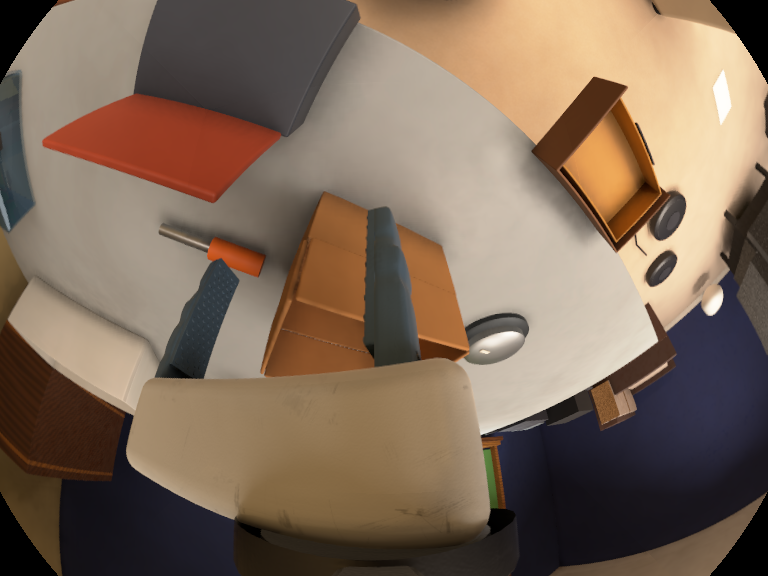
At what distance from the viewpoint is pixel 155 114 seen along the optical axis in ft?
0.320

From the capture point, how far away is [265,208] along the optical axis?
0.256m

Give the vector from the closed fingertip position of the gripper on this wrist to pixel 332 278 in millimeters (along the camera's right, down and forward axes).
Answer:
(-29, 25, 43)

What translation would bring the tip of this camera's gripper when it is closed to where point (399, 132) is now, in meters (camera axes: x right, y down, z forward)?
(0.020, -0.108, 0.073)

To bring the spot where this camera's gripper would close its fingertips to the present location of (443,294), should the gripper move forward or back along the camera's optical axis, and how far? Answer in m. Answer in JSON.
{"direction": "forward", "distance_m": 0.102}

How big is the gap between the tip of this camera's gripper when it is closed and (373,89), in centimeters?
14.1

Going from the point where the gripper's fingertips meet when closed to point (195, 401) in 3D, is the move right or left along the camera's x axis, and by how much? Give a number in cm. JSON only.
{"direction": "left", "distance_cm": 5.3}

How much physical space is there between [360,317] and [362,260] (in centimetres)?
5.5

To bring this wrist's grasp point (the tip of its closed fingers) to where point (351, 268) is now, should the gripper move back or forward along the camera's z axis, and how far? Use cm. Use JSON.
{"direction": "forward", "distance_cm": 5.9}

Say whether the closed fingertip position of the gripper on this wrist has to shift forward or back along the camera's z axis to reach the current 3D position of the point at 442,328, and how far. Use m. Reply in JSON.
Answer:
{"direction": "forward", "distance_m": 0.070}

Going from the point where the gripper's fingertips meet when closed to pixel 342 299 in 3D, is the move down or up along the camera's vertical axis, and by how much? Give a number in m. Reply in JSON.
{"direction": "down", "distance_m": 0.039}

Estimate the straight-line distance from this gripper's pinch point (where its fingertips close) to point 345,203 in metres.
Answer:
0.133

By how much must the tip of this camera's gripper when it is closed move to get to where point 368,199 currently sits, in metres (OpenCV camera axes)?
(-0.010, -0.059, 0.124)

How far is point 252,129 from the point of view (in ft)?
0.459

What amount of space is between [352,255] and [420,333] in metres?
0.079

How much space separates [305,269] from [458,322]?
0.135 m

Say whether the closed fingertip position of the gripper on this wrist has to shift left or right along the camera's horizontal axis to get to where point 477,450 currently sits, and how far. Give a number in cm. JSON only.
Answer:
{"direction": "right", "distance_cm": 2.4}

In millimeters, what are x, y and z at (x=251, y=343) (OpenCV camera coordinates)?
(-260, 109, 462)

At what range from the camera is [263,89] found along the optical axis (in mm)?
130

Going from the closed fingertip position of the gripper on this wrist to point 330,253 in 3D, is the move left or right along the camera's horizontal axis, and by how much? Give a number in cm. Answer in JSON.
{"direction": "left", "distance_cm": 3.4}
